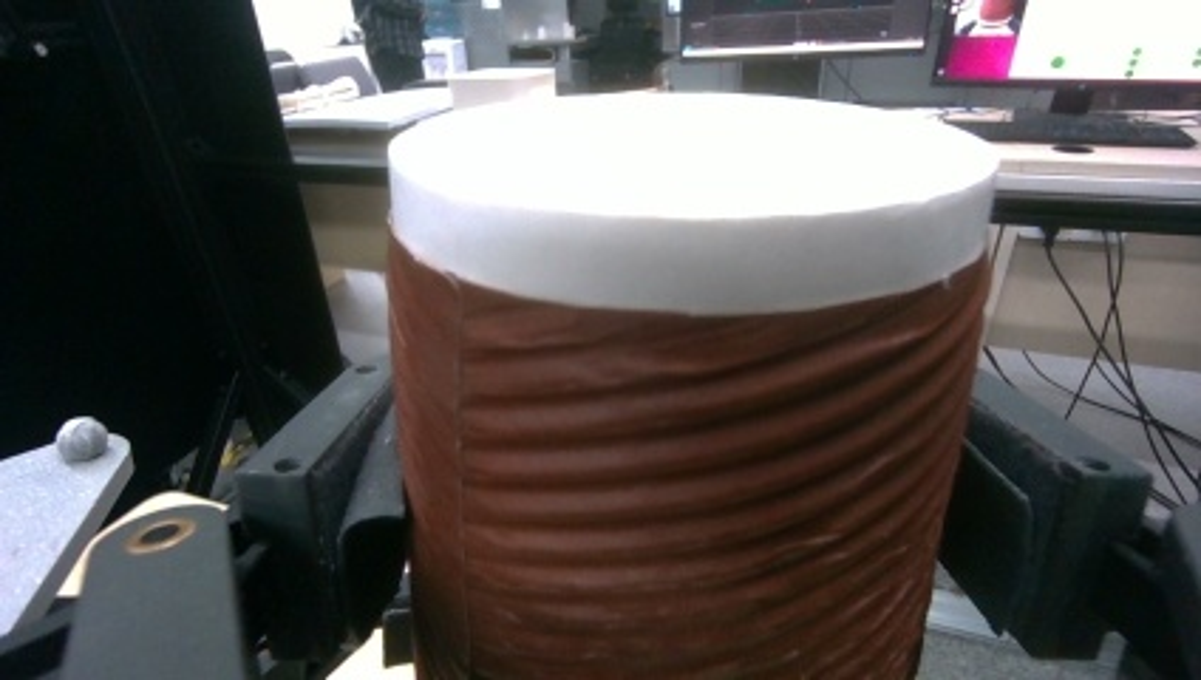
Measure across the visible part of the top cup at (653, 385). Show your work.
Physical size ≈ 6.0 cm
Edge pixels: (397, 385), (970, 385)
Apparent size = 970 − 397 = 573 px
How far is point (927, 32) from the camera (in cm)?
143.2
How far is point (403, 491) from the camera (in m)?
0.07
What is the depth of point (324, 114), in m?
1.62
